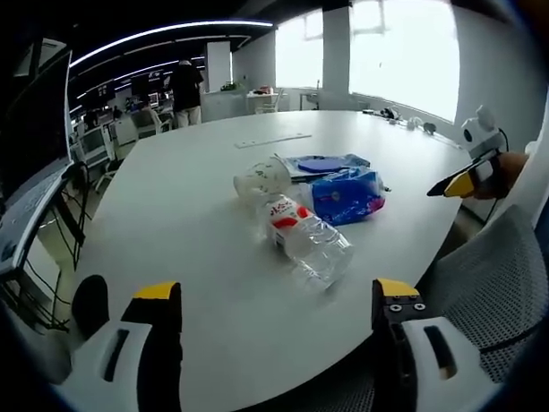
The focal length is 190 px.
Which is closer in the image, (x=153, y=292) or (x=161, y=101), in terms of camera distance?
(x=153, y=292)

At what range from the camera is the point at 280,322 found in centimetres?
16.7

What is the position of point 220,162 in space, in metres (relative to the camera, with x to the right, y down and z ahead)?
(-0.146, -0.117, 0.490)

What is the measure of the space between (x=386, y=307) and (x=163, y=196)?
0.42 m

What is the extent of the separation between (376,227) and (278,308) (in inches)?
7.97

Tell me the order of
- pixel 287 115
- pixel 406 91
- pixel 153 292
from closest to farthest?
1. pixel 153 292
2. pixel 287 115
3. pixel 406 91

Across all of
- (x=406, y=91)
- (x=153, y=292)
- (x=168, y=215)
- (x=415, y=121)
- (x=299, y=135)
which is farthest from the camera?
(x=406, y=91)

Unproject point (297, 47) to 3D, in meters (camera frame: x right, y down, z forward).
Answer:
(0.485, -3.345, 2.921)

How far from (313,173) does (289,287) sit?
0.27 meters

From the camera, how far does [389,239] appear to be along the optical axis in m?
0.25

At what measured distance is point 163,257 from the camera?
232 mm

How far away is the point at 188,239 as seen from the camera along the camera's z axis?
0.26 meters

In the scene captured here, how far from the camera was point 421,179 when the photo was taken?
1.352 feet

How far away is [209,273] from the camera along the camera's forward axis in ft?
0.71

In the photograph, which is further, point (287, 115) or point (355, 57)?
point (355, 57)

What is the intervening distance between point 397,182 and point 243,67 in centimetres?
632.9

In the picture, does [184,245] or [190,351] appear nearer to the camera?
[190,351]

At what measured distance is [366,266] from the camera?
0.22 meters

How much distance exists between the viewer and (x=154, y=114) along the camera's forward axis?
6.666 feet

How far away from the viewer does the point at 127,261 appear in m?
0.22

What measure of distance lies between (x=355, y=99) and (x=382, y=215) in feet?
9.31

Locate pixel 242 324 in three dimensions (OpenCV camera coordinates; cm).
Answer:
(-3.3, 12.2, 16.5)

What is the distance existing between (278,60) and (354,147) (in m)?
4.40
